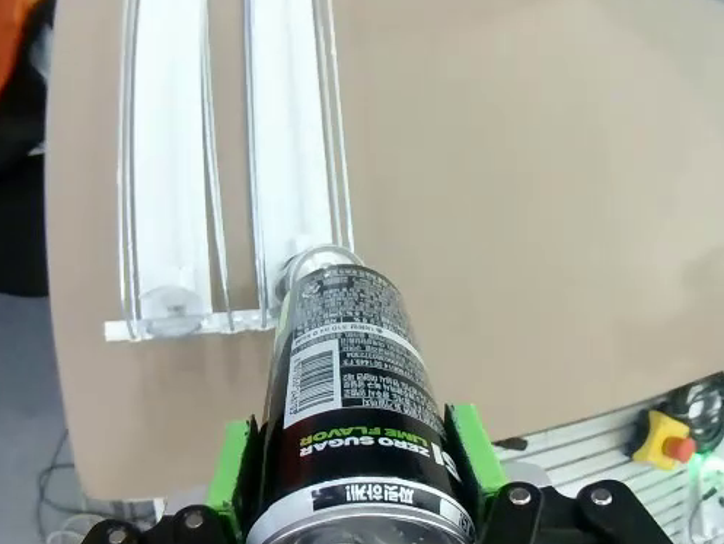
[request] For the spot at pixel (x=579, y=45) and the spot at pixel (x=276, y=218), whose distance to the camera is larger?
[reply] The spot at pixel (x=579, y=45).
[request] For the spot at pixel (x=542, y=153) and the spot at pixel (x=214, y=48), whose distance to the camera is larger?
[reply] The spot at pixel (x=542, y=153).
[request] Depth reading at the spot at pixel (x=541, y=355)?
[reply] Around 54.7 cm.
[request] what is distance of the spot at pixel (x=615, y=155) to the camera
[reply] Around 58.8 cm.
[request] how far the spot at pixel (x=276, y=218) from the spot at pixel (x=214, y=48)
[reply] Around 18.3 cm.
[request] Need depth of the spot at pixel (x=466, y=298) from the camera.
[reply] Around 53.0 cm.
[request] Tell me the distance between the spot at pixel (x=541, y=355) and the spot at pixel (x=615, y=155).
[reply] Around 26.1 cm.
